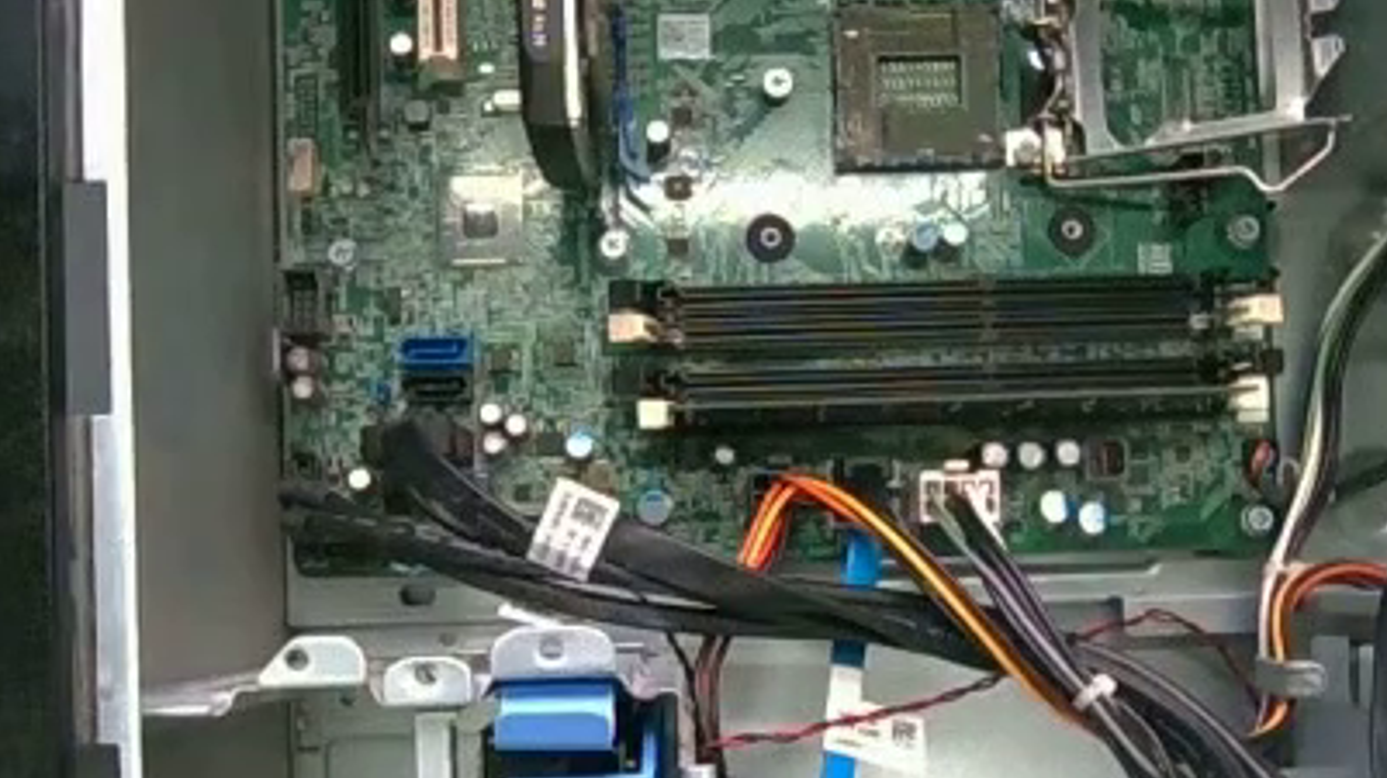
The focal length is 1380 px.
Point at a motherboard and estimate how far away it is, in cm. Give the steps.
Position in the image: (852, 57)
Opposite edges: (281, 131), (1274, 131)
Span in the image = 1274 - 281 = 993 px
True span ~ 24.0 cm
Distance = focal length * true span / span in the image = 1380 * 24.0 / 993 = 33.4 cm
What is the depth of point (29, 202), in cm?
18.0
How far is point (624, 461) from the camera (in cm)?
34.0
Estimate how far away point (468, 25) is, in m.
0.341
